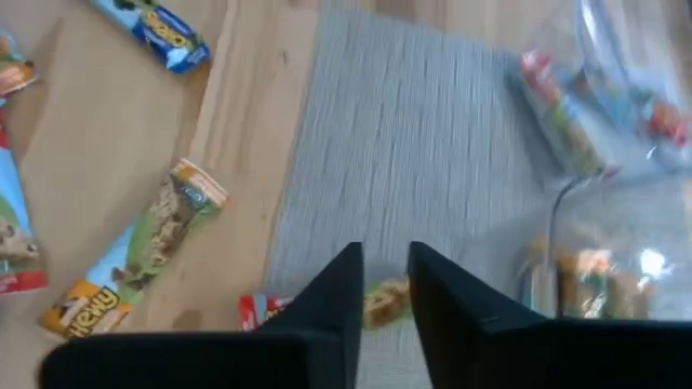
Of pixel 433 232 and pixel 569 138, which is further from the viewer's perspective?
pixel 569 138

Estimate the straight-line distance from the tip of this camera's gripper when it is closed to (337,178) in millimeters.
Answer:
153

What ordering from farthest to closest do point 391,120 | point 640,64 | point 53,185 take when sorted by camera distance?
point 640,64 > point 391,120 > point 53,185

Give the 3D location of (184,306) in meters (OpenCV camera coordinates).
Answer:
(-0.103, 0.068, 0.214)

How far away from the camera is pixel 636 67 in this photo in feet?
1.181

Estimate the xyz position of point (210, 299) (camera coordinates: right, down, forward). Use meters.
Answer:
(-0.089, 0.065, 0.218)

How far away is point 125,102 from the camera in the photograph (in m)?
0.240

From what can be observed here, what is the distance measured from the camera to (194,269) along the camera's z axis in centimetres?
22.1

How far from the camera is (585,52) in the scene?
0.350 meters

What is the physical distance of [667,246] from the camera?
1.001 feet

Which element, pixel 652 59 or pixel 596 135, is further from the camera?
pixel 652 59

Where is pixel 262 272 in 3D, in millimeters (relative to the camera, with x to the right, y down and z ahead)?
(-59, 50, 229)

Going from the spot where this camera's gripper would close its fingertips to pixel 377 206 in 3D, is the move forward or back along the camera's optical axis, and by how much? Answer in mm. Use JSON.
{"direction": "forward", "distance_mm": 150}

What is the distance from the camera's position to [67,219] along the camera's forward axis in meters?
0.213

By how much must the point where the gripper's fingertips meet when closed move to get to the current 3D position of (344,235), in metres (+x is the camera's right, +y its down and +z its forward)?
(-0.016, 0.009, 0.138)

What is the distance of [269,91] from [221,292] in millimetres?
149

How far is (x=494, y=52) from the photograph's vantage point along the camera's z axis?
0.324 metres

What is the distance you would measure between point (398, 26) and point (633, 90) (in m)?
0.228

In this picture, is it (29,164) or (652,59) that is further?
(652,59)

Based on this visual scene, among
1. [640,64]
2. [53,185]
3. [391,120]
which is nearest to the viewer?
[53,185]

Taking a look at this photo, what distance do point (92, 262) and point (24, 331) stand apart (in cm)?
4.6

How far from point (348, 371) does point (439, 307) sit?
2.3 centimetres

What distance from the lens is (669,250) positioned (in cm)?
30.5

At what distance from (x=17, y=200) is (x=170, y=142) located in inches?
3.48

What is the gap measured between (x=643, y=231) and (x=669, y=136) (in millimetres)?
98

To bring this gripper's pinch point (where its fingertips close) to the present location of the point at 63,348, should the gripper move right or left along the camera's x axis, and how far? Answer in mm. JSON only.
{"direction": "left", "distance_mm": 41}

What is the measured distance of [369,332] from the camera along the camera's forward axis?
0.233 m
